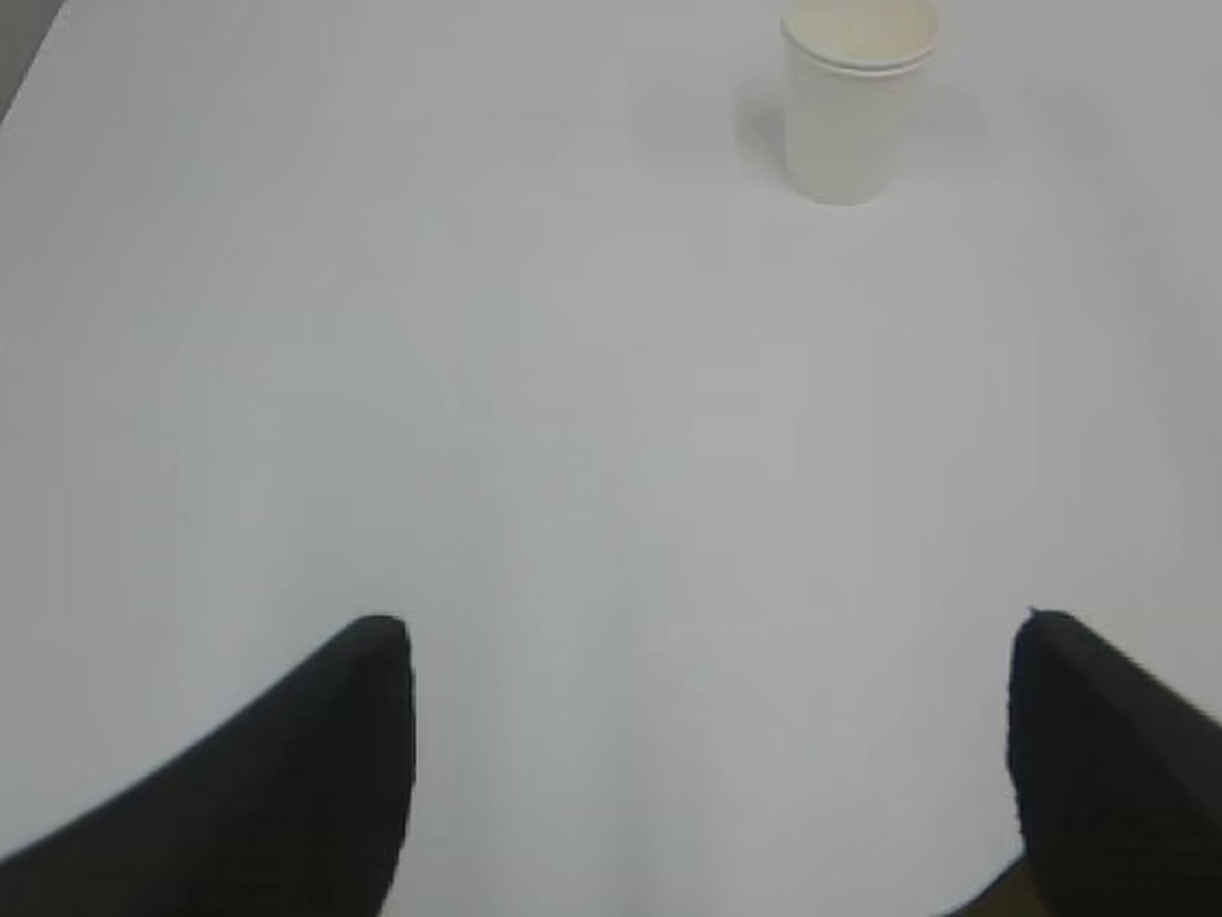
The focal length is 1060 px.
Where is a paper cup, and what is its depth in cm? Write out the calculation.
Pixel: (859, 31)
Endpoints: (787, 89), (915, 89)
Size in pixels = 915 − 787 = 128 px
Real size ≈ 5.8 cm
Distance = focal length × real size / size in pixels = 1060 × 5.8 / 128 = 48.0 cm
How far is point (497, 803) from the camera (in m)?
0.346
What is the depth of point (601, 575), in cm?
39.8
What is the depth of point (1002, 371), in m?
0.467
